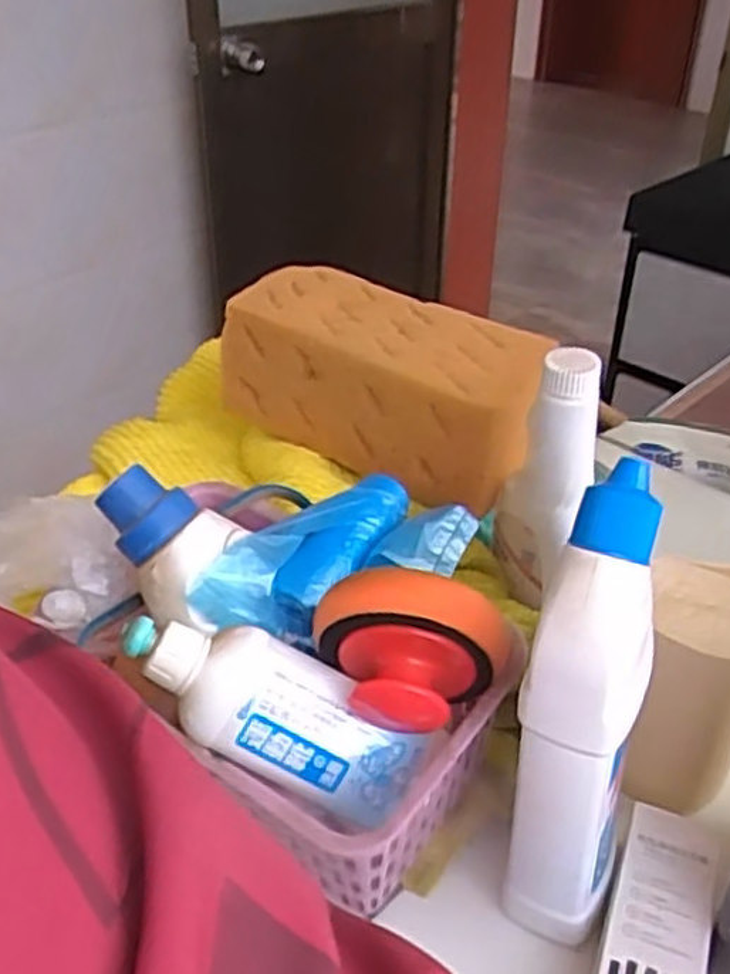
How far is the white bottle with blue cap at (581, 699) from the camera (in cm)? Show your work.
Edges: (628, 456), (535, 934)
True size ≈ 20.9 cm
Size in the image = √((628 - 535)² + (934 - 456)²) = 487 px
Focal length ≈ 930 px
Depth = focal length · true size / size in the image = 930 · 20.9 / 487 = 39.9 cm
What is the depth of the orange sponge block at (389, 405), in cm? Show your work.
Edges: (220, 335), (528, 436)
True size ≈ 22.5 cm
Size in the image = √((528 - 220)² + (436 - 335)²) = 324 px
Depth = focal length · true size / size in the image = 930 · 22.5 / 324 = 64.6 cm
